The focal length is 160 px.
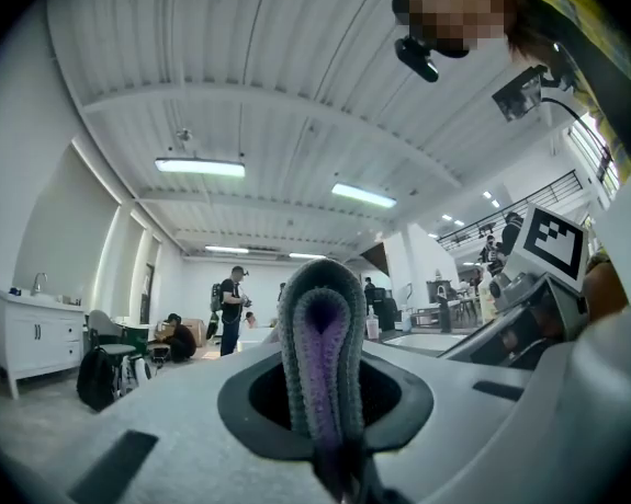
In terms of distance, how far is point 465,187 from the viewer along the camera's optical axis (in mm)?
2257

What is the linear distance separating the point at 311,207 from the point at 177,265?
4.258 meters

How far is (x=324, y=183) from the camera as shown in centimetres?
270.5

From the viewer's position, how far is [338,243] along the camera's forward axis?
209.78 inches

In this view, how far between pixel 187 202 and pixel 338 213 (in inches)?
117.94

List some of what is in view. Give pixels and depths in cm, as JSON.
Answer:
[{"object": "cloth", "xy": [322, 348], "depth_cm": 6.7}]

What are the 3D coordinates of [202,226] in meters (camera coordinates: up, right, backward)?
(0.657, -2.854, -3.721)

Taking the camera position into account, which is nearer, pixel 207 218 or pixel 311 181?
pixel 311 181

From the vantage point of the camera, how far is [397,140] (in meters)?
1.765

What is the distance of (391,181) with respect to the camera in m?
2.636

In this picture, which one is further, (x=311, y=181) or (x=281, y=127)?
(x=311, y=181)

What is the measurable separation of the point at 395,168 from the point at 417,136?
25.02 inches

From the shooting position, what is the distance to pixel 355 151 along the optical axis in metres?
2.069

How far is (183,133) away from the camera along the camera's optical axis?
4.006 ft

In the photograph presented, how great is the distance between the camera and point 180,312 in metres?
4.030

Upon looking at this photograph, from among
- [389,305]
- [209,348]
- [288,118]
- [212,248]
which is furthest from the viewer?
[212,248]

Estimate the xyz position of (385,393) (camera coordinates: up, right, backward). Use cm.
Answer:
(-6.8, 3.3, -6.1)

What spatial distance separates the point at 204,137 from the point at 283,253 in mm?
3841
